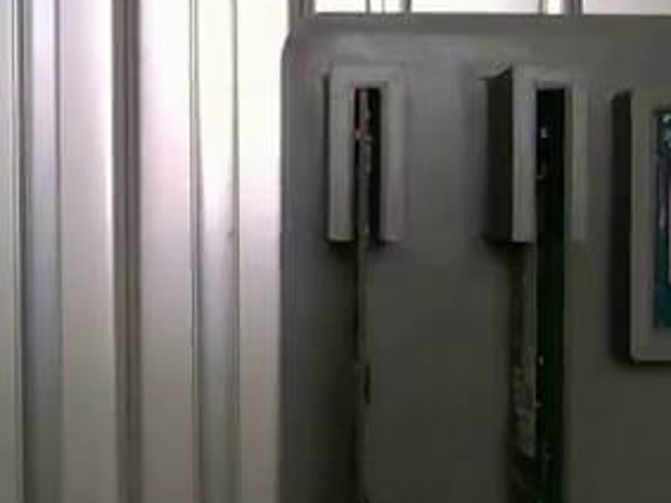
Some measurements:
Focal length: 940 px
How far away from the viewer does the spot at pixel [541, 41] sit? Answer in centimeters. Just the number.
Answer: 20.7
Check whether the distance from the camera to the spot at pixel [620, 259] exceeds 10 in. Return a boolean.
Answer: false
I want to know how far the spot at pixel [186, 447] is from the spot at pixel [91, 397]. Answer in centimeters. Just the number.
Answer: 2.4
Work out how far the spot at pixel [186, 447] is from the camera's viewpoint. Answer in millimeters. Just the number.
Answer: 213
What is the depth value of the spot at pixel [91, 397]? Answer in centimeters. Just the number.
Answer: 21.1
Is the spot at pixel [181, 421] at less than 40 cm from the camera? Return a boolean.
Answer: true
